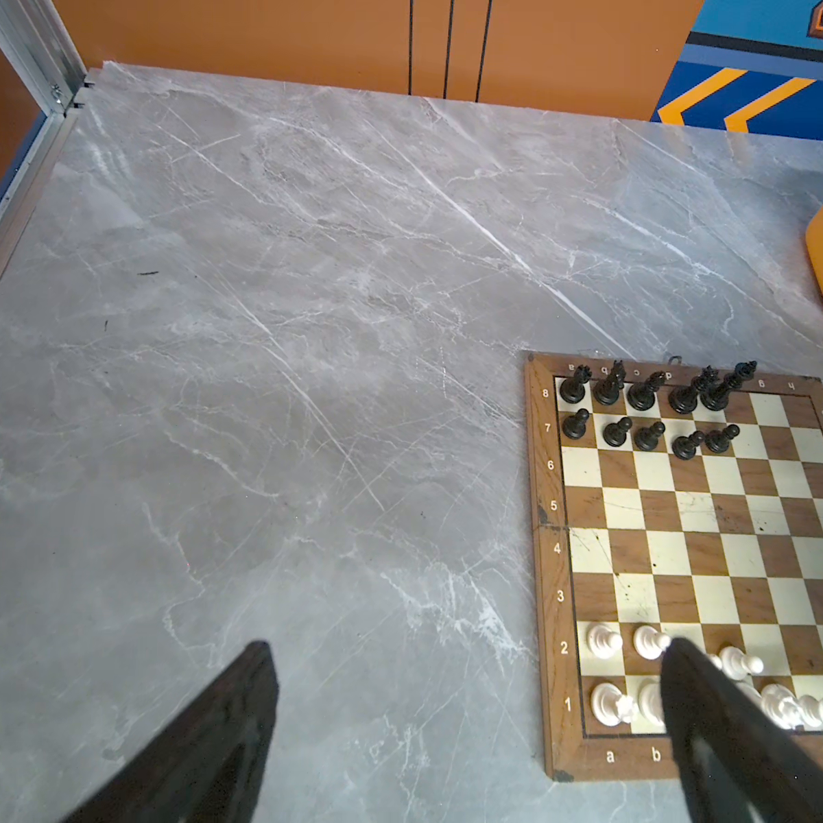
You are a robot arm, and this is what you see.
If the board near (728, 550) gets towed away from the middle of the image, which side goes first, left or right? right
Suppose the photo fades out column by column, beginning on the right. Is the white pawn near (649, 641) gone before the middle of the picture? yes
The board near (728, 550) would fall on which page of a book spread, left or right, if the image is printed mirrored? left
